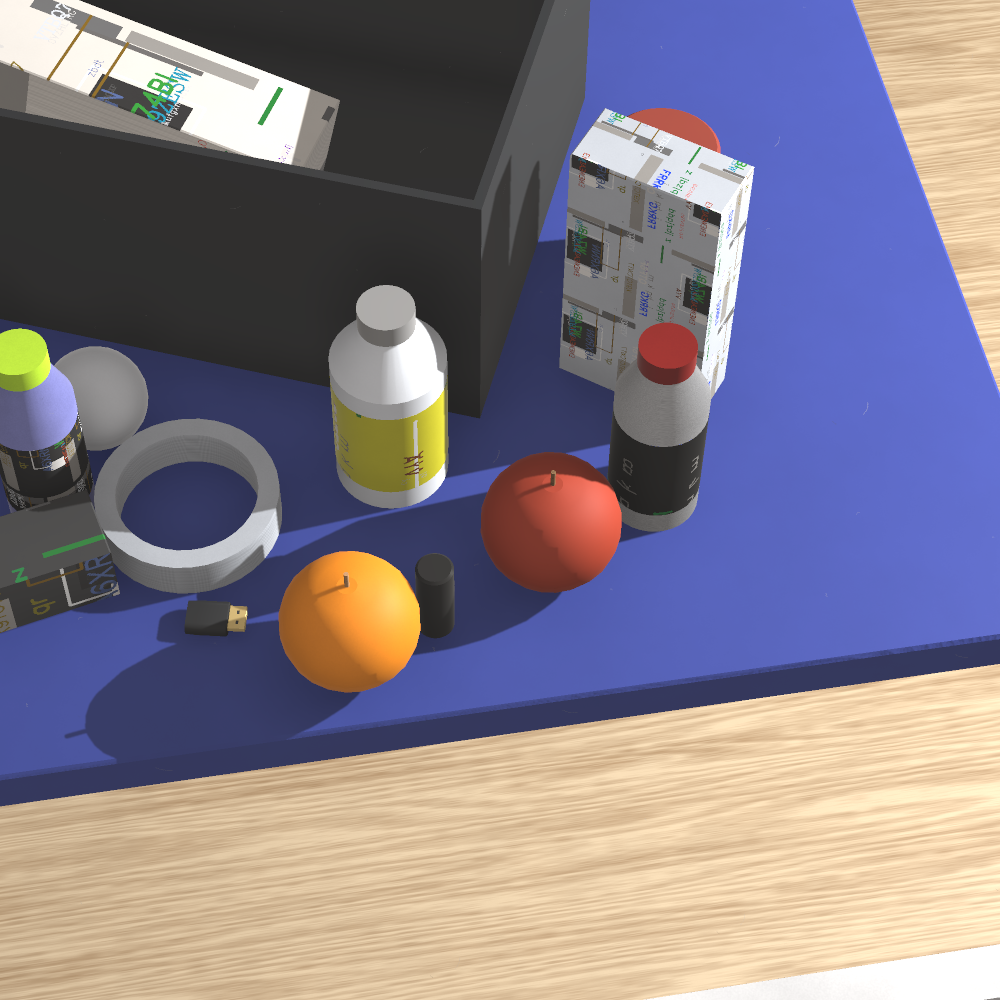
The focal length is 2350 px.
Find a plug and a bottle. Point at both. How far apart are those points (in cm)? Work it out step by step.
Plug: at (214, 618), depth ≈ 121.9 cm
Bottle: at (659, 430), depth ≈ 119.3 cm
Gap in the image plane ≈ 24.9 cm
Depth gap = 121.9 − 119.3 = 2.6 cm
Total distance = √(gap in the image plane² + depth gap²) = √(24.9² + 2.6²) = 25.0 cm
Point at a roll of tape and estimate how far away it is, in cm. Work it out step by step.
Position in the image: (180, 449)
Edge pixels: (104, 534), (277, 476)
Span in pixels = √((277 − 104)² + (534 − 476)²) = 182 px
Physical span ≈ 9.7 cm
Depth = focal length × physical span ÷ span in pixels = 2350 × 9.7 ÷ 182 = 125.2 cm
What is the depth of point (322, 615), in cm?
115.7
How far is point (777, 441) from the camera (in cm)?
130.2
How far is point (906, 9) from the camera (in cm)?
266.9
